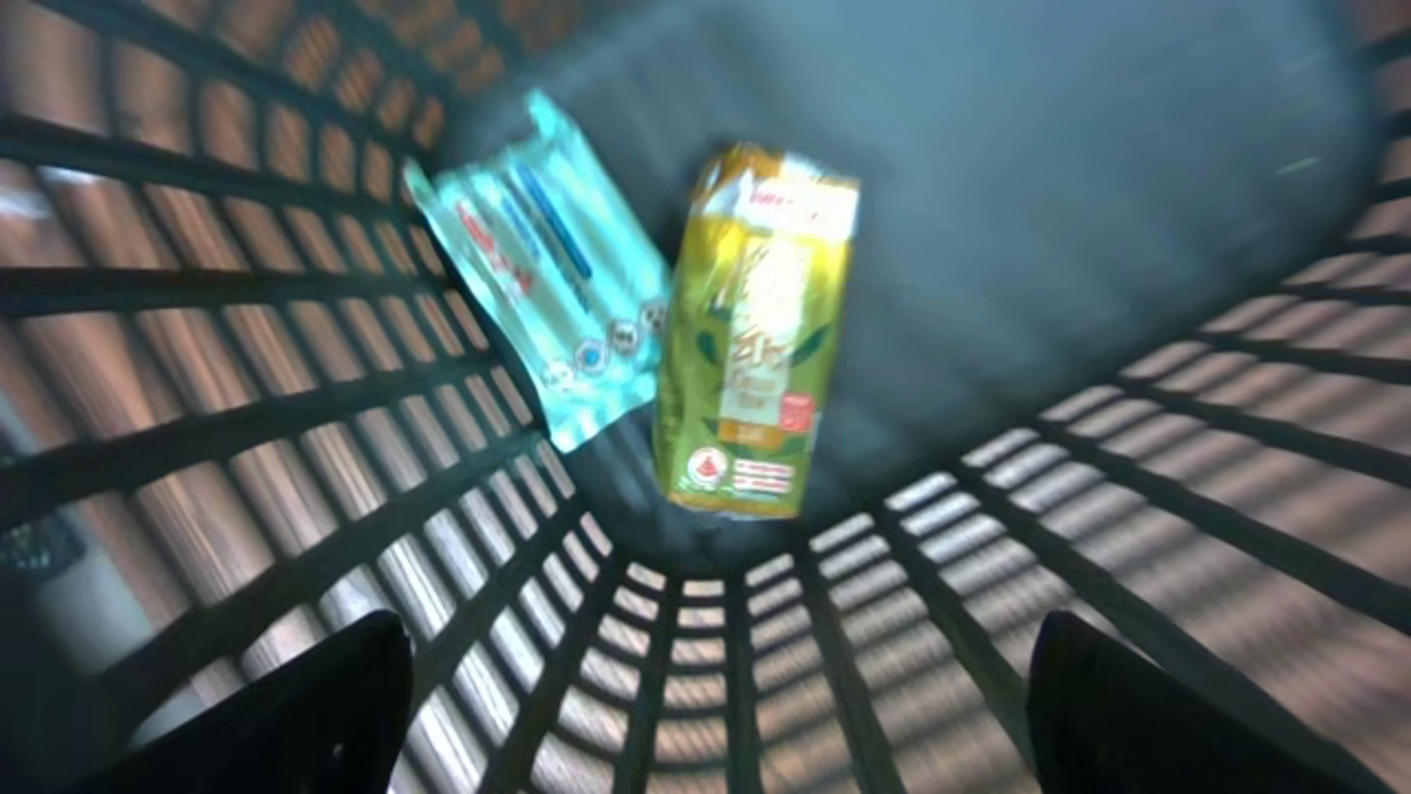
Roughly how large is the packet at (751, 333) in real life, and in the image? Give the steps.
True span ≈ 13.7 cm
Opposite edges: (724, 511), (780, 153)
Span in the image = √((780 - 724)² + (511 - 153)²) = 362 px
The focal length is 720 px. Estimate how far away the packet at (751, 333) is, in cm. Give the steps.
Depth = focal length · true span / span in the image = 720 · 13.7 / 362 = 27.2 cm
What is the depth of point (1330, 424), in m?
0.19
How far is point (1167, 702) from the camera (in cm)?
6.9
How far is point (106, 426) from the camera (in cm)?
13.3
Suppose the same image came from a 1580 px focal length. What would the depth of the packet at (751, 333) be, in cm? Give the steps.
Depth = focal length · true span / span in the image = 1580 · 13.7 / 362 = 59.8 cm
